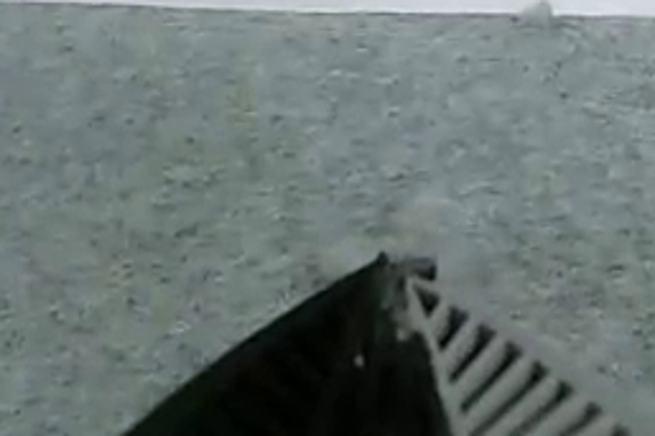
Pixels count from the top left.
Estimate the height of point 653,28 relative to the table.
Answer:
Point 653,28 is 0.0 cm above the table.
